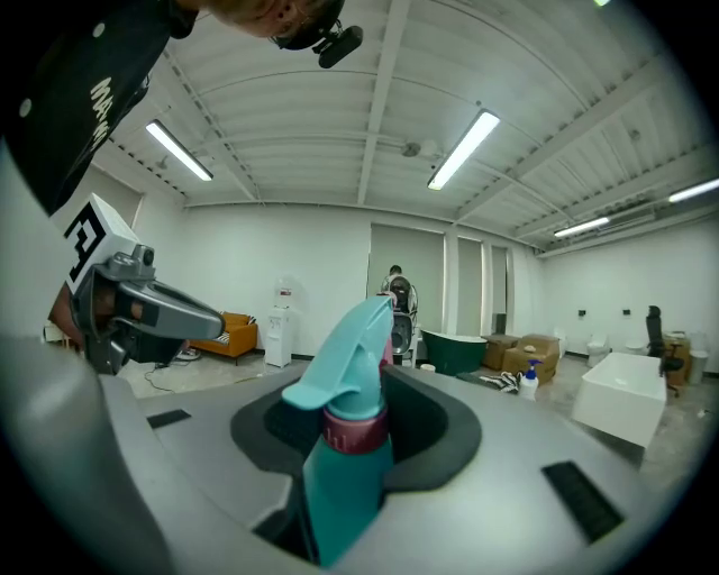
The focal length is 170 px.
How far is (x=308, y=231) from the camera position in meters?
2.808

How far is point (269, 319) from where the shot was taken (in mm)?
2309

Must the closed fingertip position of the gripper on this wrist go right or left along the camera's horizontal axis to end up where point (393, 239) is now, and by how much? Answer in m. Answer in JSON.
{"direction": "right", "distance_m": 0.628}

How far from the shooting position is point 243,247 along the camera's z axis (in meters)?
2.672

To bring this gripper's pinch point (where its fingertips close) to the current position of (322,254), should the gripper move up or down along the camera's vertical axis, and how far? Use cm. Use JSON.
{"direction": "up", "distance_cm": 55.0}

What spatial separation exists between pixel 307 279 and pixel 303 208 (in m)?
1.301

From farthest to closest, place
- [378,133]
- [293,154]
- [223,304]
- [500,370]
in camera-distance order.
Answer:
[223,304]
[500,370]
[293,154]
[378,133]

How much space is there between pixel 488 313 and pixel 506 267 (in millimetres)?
1262

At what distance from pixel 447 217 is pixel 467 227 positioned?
68.6 centimetres

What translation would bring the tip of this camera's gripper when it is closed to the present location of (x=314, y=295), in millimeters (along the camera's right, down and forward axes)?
(-750, 147, 2609)

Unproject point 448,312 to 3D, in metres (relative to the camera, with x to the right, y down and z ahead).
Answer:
(1.656, 0.544, 2.933)

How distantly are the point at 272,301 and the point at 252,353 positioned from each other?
37.81 inches

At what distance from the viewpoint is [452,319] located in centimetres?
291.6

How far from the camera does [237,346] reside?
6.696 feet

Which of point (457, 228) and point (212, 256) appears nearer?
point (212, 256)

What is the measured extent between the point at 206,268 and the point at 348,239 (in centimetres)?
278.0

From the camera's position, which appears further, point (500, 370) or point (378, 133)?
point (500, 370)

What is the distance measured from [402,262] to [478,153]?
6.721 ft

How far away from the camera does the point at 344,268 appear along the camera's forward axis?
2807 millimetres

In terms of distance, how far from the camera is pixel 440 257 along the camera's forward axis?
3.155m

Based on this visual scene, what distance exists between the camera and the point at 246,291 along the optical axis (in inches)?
103.20

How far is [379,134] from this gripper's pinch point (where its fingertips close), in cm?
200.2

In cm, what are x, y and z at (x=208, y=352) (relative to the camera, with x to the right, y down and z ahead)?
(-242.6, 109.5, 206.2)

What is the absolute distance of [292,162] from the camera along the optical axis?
1970 mm

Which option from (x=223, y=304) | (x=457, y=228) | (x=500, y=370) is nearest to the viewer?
(x=500, y=370)

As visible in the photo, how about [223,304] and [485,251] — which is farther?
[485,251]

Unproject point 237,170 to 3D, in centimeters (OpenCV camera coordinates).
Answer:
(-180.6, -167.7, 189.4)
